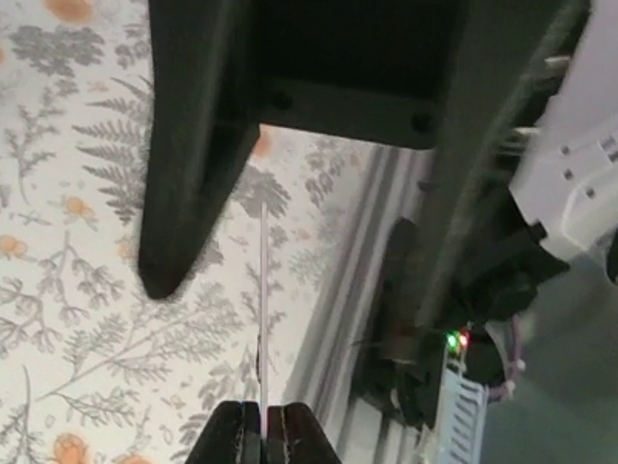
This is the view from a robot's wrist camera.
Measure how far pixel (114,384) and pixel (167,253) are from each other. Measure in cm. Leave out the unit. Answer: 29.9
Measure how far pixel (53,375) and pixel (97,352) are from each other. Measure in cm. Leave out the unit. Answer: 3.1
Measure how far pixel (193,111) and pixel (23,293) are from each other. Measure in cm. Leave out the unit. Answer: 31.2
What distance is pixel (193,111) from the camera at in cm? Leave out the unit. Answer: 12.6
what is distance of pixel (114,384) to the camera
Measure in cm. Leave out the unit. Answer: 39.5
